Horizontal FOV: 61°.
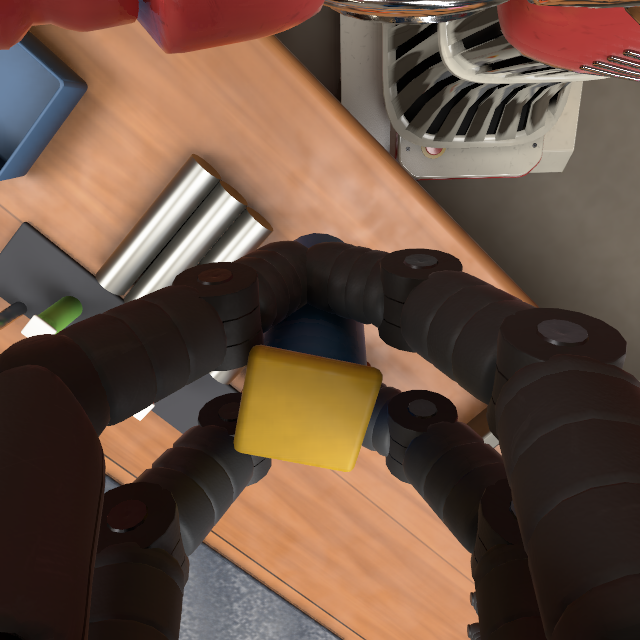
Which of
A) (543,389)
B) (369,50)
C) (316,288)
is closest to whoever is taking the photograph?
(543,389)

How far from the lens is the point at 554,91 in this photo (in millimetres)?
853

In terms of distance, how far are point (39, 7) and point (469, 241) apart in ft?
1.678

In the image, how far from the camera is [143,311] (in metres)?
0.091

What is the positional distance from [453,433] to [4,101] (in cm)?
58.2

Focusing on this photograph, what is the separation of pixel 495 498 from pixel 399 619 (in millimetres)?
784

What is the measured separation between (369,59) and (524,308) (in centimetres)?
110.5

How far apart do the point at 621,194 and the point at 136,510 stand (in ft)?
4.718

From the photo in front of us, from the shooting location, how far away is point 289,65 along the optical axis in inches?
20.45

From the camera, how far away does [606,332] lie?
0.080 metres

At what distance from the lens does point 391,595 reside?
0.758 metres

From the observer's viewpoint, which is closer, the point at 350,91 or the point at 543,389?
the point at 543,389

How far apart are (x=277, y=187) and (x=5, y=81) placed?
277 mm

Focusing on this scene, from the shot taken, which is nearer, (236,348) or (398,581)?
(236,348)

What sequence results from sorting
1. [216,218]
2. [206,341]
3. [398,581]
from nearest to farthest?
[206,341] → [216,218] → [398,581]

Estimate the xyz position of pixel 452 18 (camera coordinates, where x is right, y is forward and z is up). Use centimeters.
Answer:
(4.3, 17.6, 9.7)

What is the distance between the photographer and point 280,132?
1.771 ft

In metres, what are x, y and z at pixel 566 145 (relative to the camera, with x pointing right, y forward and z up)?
(0.509, 1.121, 0.360)

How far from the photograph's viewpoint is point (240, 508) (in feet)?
2.317

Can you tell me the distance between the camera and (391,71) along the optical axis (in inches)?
37.35

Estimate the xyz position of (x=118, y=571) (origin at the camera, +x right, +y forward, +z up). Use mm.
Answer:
(-33, 88, -41)

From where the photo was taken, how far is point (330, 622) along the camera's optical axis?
778mm
